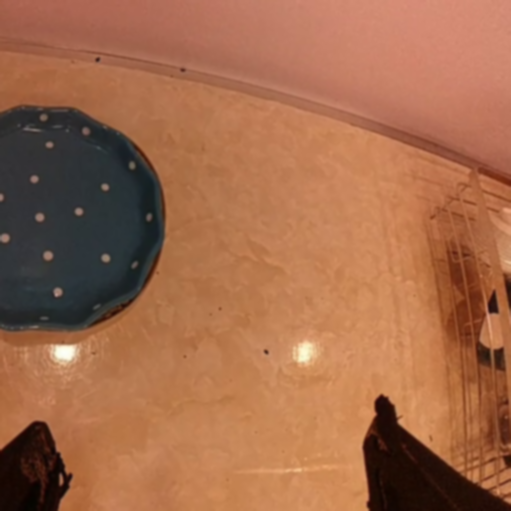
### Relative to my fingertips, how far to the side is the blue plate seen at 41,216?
left: 12.9 centimeters

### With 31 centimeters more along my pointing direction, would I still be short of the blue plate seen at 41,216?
nope

